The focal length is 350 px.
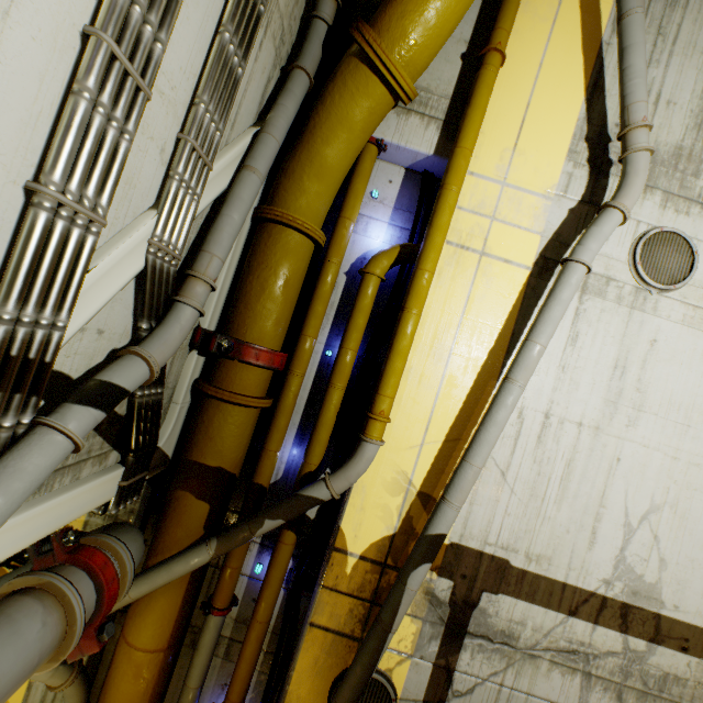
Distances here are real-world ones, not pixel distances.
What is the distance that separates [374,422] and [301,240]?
7.67ft

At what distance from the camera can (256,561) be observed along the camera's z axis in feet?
15.5

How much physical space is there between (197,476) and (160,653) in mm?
2092

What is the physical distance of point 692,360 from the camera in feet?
14.4

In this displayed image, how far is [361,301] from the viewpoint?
4449 millimetres

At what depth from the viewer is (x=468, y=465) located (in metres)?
3.84

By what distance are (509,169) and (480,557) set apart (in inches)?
191

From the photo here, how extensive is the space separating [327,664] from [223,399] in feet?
11.3

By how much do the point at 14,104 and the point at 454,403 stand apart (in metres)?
4.33

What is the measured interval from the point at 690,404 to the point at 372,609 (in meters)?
4.67

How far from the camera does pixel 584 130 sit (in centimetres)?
450

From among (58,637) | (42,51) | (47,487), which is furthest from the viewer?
(47,487)

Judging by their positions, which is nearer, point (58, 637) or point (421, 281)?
point (58, 637)

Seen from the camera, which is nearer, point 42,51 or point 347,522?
point 42,51

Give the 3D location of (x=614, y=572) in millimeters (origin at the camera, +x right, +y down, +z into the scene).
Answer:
(3222, 2711, 4305)

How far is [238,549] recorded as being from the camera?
14.2ft

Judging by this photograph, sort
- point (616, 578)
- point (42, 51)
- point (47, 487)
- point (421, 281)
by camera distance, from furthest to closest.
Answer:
point (616, 578)
point (421, 281)
point (47, 487)
point (42, 51)

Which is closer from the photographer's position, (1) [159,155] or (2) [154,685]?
(1) [159,155]

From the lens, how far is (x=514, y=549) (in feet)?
14.1

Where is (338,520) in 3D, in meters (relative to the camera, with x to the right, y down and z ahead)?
(-0.16, 2.12, 4.43)

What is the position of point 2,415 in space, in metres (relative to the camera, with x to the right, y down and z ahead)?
(-1.91, 0.35, 1.92)

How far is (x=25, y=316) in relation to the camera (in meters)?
1.84

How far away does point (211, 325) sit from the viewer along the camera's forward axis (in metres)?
4.24
